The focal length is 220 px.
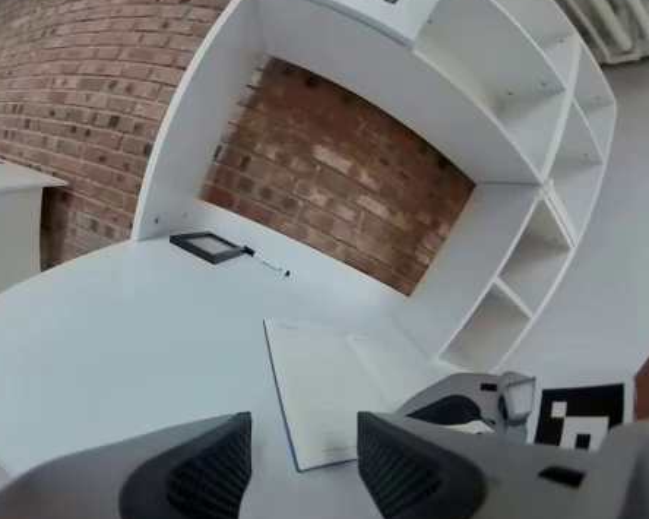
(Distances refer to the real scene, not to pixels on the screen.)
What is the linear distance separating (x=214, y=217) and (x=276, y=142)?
0.275 meters

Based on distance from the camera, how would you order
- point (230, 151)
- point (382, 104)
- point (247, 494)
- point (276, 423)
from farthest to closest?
point (230, 151) → point (382, 104) → point (276, 423) → point (247, 494)

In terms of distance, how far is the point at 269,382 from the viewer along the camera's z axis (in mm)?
197

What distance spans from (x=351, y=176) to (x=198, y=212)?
44.1 cm

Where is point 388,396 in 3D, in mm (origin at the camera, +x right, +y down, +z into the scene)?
(92, 186, 263)

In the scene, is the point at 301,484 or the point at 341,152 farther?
the point at 341,152

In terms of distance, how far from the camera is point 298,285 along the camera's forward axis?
1.708ft

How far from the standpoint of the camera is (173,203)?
42.3 cm

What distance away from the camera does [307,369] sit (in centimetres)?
24.6

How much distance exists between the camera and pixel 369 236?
71.1 centimetres

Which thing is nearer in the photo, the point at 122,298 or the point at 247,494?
the point at 247,494

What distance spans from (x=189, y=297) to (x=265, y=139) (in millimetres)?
518

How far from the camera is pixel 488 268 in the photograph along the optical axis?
1.551 ft

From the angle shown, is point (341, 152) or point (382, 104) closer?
point (382, 104)

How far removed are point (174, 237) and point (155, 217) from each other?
0.182ft

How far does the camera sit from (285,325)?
0.320m

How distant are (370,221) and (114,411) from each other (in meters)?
0.708

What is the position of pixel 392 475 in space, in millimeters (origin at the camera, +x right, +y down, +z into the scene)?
(27, 77, 55)

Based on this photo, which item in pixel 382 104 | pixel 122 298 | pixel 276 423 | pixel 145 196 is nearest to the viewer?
pixel 276 423

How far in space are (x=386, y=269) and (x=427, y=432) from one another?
27.95 inches

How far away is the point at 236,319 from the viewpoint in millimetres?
273

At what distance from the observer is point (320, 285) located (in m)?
0.607

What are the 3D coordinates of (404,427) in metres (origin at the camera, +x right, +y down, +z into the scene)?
(0.031, 0.061, 0.065)
